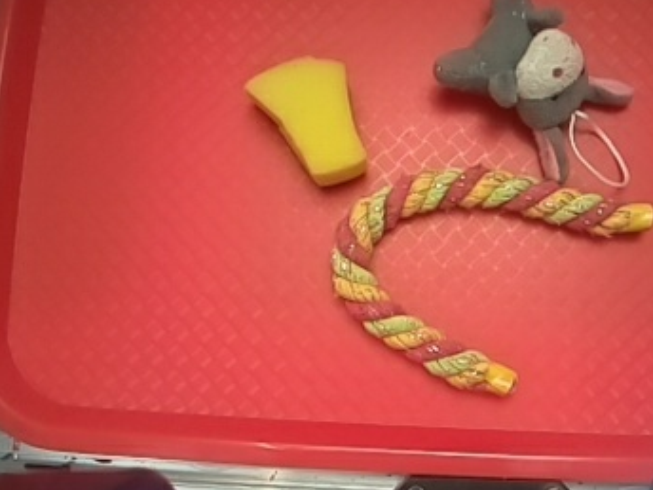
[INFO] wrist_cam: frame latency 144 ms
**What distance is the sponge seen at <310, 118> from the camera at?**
About 29.7 cm from the camera.

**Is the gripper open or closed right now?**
Can't tell from this view

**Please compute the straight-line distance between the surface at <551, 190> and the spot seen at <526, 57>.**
I'd say 6.0 cm.

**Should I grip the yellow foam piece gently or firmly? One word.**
Gently

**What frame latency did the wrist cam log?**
144 ms

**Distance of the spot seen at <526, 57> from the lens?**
Approximately 27.2 cm.

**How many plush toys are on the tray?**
There is one plush toy.

